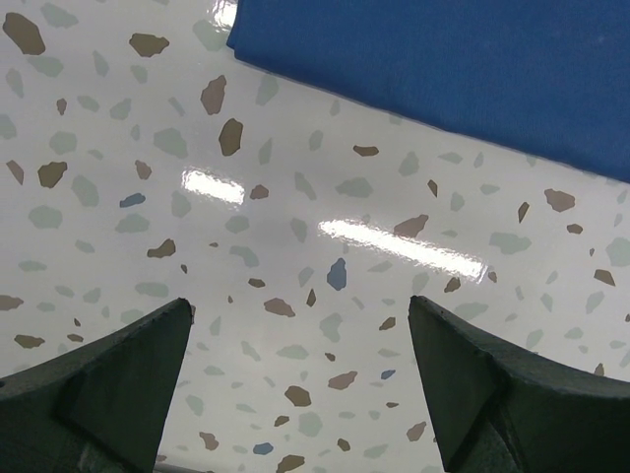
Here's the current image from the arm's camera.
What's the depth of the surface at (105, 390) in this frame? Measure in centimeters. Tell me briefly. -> 8.8 centimeters or so.
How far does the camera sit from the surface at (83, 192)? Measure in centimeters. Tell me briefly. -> About 22.1 centimeters from the camera.
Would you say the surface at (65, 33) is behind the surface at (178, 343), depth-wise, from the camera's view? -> Yes.
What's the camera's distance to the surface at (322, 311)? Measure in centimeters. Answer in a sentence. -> It's roughly 25.1 centimeters from the lens.
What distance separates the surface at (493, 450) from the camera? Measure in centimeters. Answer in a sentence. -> I'd estimate 8.1 centimeters.
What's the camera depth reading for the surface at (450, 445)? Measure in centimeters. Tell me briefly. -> Close to 10.6 centimeters.
